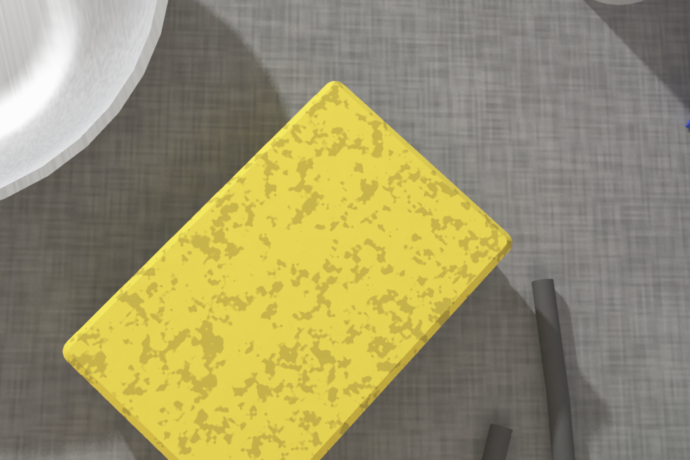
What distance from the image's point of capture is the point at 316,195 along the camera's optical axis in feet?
0.918

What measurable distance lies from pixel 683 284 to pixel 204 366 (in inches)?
5.90

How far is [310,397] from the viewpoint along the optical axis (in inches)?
10.55

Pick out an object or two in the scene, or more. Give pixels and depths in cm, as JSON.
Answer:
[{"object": "sponge", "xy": [290, 292], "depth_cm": 27.3}]

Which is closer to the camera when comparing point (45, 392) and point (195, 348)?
point (195, 348)

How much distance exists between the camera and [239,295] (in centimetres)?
27.2

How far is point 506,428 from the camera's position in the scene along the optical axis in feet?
0.963

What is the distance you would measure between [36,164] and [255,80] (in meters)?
0.075

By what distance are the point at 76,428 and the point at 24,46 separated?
4.56 inches

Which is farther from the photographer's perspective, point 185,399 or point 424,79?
point 424,79

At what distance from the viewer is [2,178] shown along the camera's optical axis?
28.0 centimetres

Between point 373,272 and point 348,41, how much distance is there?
85 millimetres

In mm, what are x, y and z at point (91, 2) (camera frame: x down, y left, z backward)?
(-69, 77, -309)

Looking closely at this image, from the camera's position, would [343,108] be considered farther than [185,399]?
Yes

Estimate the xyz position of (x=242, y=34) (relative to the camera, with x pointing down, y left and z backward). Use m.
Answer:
(-0.061, 0.032, -0.320)

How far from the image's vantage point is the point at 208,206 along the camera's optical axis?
27.7 centimetres

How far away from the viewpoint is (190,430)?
0.865 ft

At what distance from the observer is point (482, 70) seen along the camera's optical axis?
12.73 inches
